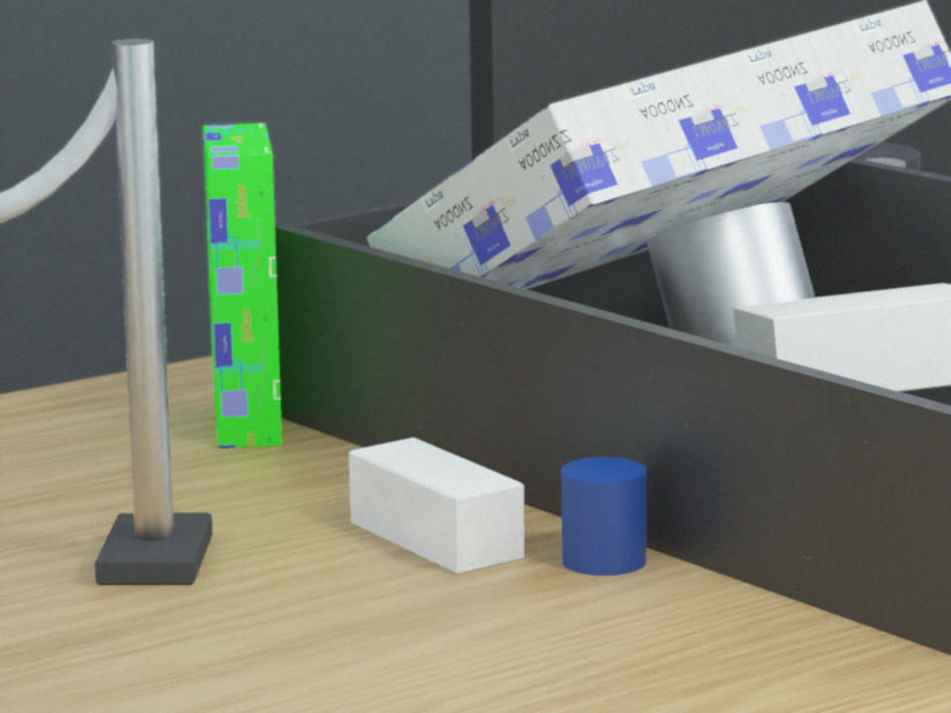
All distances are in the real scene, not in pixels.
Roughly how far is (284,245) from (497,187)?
18.1 cm

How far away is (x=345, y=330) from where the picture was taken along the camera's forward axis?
1.822 m

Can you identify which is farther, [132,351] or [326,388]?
[326,388]

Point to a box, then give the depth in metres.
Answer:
(676, 151), 1.713 metres

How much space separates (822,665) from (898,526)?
0.261 feet

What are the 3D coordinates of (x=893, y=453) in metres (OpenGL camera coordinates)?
(0.202, -0.047, -1.490)

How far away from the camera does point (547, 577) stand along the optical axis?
1601 millimetres

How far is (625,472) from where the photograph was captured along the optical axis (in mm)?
1604

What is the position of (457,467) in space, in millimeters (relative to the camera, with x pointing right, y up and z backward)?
(-10, -59, -1645)

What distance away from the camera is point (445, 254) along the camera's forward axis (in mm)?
1781

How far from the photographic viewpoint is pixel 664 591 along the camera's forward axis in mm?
1578

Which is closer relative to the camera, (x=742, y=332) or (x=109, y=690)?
(x=109, y=690)

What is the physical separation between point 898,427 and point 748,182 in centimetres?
38.9

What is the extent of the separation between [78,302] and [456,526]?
11.396ft

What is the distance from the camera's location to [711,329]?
1867 mm

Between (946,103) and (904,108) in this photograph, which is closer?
(904,108)

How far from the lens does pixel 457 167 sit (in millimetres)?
5470

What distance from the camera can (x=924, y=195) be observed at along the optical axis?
1.973m
